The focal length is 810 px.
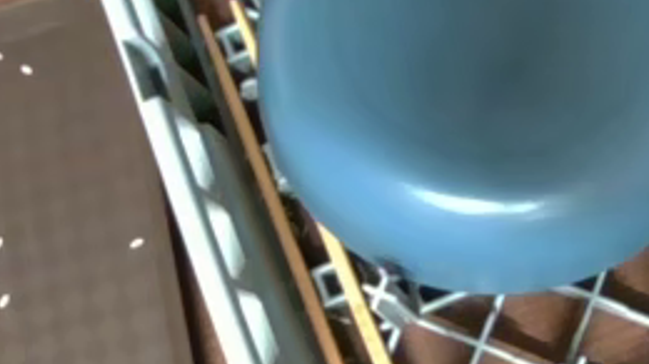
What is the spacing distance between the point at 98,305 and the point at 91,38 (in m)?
0.146

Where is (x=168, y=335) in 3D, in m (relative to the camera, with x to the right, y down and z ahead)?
(-0.076, 0.076, 0.401)

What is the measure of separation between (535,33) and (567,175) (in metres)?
0.053

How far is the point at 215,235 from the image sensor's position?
31.1 centimetres

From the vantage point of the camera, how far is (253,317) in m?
0.307

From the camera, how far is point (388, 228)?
0.295 metres

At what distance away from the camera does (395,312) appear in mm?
365

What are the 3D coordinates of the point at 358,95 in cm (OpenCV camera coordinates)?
(1.3, -3.0, 29.2)

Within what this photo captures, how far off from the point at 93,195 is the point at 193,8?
111mm

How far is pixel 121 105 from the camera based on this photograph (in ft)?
1.441

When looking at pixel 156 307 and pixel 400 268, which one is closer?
pixel 400 268

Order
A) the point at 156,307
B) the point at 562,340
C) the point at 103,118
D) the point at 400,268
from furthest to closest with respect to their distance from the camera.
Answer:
1. the point at 103,118
2. the point at 156,307
3. the point at 562,340
4. the point at 400,268

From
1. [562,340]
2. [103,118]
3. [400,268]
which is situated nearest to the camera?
[400,268]

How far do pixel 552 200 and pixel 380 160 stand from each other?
6.1 cm

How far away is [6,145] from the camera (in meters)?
0.448

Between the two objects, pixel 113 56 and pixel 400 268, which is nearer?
pixel 400 268

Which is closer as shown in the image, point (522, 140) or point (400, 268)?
point (522, 140)

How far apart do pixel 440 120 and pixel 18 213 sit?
0.254 meters

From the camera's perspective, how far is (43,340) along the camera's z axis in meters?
0.414

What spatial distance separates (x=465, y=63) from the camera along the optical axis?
288mm

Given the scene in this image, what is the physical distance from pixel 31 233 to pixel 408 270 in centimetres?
22.1

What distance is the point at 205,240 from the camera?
30.4cm

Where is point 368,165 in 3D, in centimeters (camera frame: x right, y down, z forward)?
(1.6, -0.5, 28.9)
